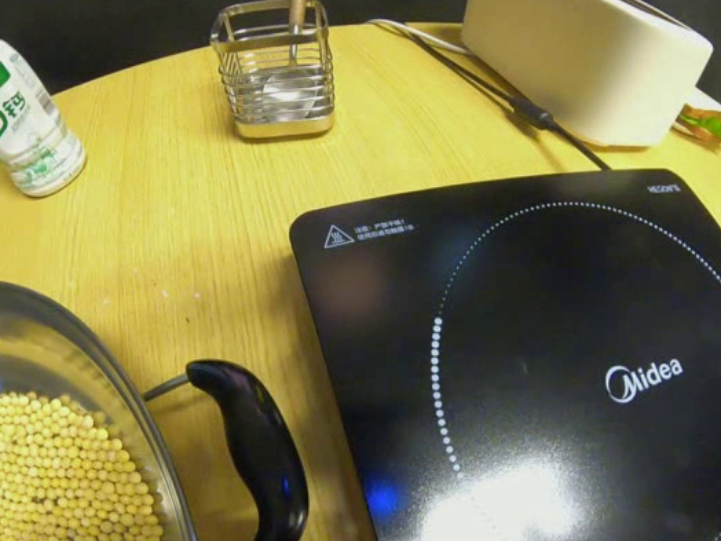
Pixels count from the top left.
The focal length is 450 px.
**How far away from the viewer does the spot at pixel (80, 337) sit, in millimetres? Just the number.**
144

**nearer the camera? the spot at pixel (134, 108) or the spot at pixel (47, 87)**
spot at pixel (134, 108)

**what's the real distance the spot at pixel (330, 324) to the spot at pixel (72, 258)
Answer in millimetres. Just the number.**
204

**How far back from the lens is the spot at pixel (330, 324), in millimetres? Just the number.**
165

**What's the z-distance of the spot at pixel (363, 99) from the camera, in millimetres? Just the number.**
350

**Which lies at the greater depth: the spot at pixel (72, 258) or the spot at pixel (559, 197)?**
spot at pixel (72, 258)

